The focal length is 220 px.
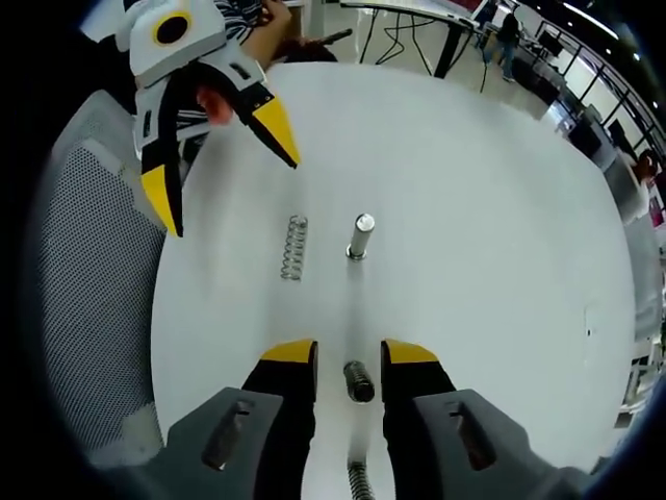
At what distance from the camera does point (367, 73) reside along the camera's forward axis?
29.3cm

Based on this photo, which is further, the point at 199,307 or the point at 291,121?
the point at 291,121

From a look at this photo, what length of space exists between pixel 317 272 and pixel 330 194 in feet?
0.244

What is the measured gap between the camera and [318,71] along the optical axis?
0.291 m

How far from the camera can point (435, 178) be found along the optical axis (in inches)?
8.51

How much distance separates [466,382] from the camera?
145mm

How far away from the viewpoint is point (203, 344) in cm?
14.8

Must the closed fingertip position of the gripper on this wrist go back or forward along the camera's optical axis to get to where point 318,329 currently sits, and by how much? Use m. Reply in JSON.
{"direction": "forward", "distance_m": 0.035}

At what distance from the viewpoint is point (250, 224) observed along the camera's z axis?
18.8 centimetres

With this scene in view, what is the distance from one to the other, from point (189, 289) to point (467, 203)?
29.1 cm

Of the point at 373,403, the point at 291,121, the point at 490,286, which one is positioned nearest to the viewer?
the point at 373,403

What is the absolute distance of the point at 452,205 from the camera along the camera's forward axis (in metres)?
0.205

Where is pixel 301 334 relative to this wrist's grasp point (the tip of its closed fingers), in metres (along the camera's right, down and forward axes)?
(-0.035, 0.006, 0.033)

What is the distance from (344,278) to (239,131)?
0.734 ft

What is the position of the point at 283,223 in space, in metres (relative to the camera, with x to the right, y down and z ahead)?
(-0.051, -0.021, 0.190)

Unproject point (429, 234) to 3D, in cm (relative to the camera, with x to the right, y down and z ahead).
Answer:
(8.1, -1.1, 19.2)

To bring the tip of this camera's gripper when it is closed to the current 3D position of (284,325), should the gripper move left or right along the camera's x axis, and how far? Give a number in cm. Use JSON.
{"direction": "left", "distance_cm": 4.8}

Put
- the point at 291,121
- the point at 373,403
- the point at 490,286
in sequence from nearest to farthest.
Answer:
the point at 373,403, the point at 490,286, the point at 291,121

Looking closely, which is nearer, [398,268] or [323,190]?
[398,268]

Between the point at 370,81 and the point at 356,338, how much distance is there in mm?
361

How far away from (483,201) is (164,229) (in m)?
0.369

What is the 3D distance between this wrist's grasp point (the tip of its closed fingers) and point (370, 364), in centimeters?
4.3

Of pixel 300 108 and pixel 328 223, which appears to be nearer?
pixel 328 223

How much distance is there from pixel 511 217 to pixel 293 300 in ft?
0.847

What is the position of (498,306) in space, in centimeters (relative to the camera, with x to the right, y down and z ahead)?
(15.4, 5.9, 17.0)

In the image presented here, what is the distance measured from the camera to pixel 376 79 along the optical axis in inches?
11.27

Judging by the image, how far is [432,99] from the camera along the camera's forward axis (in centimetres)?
27.7
